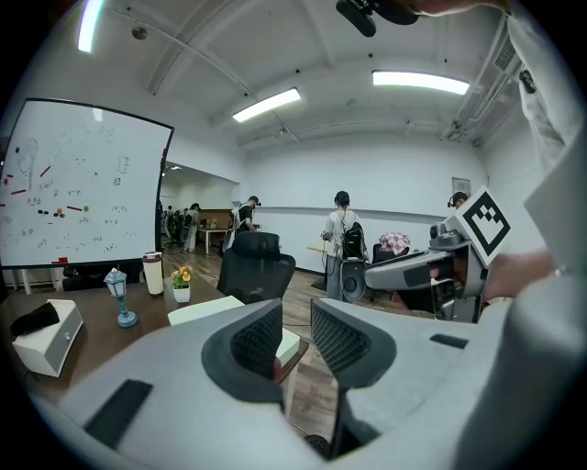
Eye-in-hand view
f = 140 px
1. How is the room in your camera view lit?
It is lit by bright fluorescent tube lights on the ceiling.
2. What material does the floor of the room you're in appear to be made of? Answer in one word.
Wood
3. What's the z-distance of point [256, 133] from the camera in m? Answer in a sentence.
From the viewpoint of this photo, point [256, 133] is 2.99 m away.
4. Which one is closer to the lens, point [337, 159] or the spot at [204, 310], in this image? Answer in a sentence.
Between point [337, 159] and the spot at [204, 310], the lens is nearest to the spot at [204, 310].
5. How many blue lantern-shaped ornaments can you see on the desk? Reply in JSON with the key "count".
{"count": 1}
